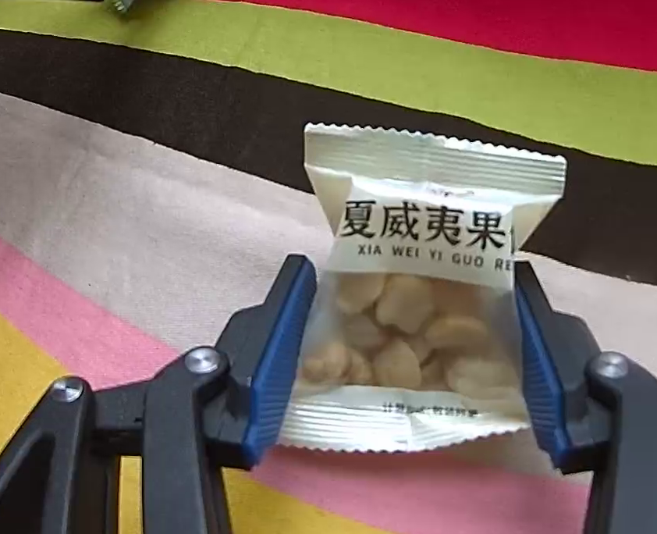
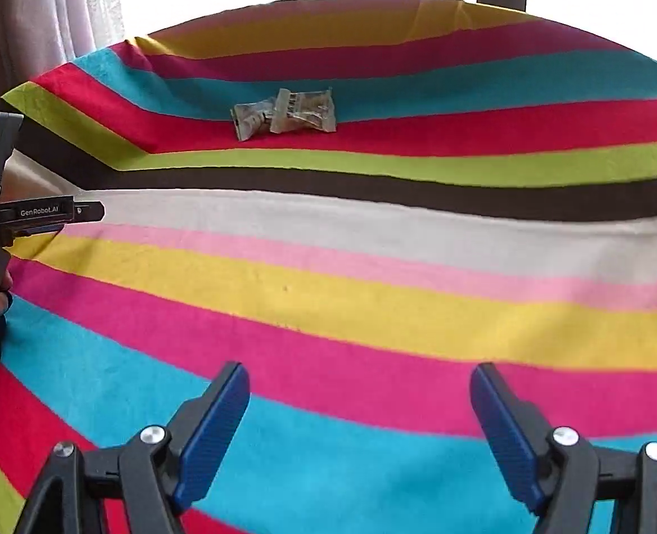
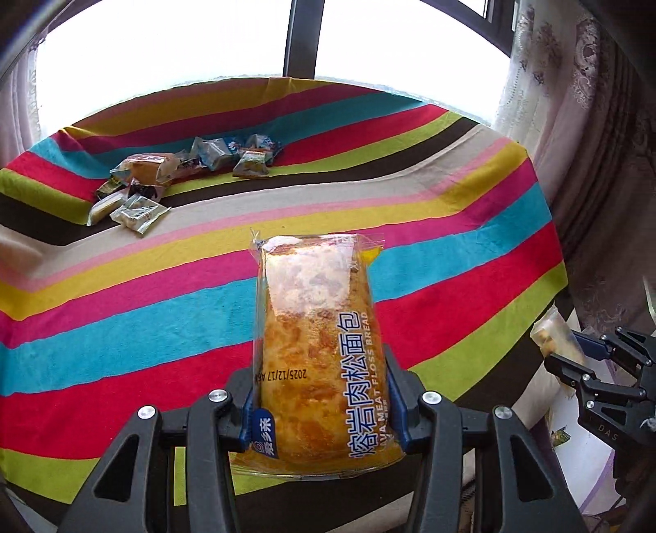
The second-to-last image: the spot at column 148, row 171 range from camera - 37.2 cm
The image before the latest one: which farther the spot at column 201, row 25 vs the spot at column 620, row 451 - the spot at column 201, row 25
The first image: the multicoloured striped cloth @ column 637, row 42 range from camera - 14.5 cm
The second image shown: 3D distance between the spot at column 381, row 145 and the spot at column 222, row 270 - 21.7 cm
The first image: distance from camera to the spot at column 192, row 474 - 6.2 cm
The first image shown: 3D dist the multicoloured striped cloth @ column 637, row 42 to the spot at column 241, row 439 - 19.1 cm
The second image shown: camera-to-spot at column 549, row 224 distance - 22.3 cm
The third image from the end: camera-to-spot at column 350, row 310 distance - 10.6 cm
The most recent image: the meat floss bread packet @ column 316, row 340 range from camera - 9.1 cm
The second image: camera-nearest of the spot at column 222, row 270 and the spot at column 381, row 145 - the spot at column 222, row 270
